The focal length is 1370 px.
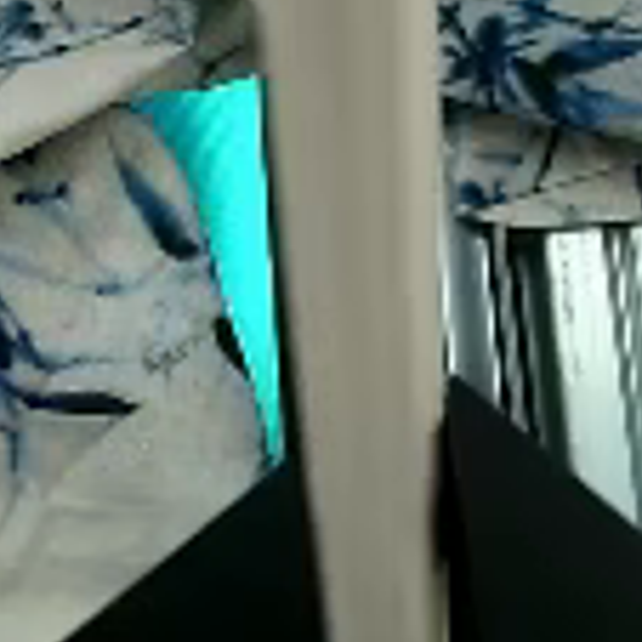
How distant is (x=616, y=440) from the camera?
31.3 centimetres

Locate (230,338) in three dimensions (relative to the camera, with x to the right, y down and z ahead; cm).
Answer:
(-1.9, 0.3, 28.4)

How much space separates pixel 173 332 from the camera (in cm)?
27.6

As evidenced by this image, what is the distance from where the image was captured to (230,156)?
0.949 ft

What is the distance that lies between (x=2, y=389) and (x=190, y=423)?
0.125ft

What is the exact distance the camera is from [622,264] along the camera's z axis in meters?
0.319

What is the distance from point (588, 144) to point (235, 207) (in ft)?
0.278

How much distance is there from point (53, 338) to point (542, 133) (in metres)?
0.121

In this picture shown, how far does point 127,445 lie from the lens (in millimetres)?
265

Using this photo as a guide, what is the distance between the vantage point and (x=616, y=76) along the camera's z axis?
29.0 cm

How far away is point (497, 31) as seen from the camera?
0.942 feet

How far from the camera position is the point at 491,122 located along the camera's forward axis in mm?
309

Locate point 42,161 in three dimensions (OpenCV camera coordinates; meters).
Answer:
(-0.055, -0.032, 0.271)

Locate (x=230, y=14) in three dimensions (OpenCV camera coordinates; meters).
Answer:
(-0.019, -0.063, 0.279)

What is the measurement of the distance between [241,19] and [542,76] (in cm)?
6.5

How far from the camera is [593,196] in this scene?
1.026 ft

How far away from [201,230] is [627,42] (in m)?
0.102

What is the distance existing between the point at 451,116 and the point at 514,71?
2.6 centimetres
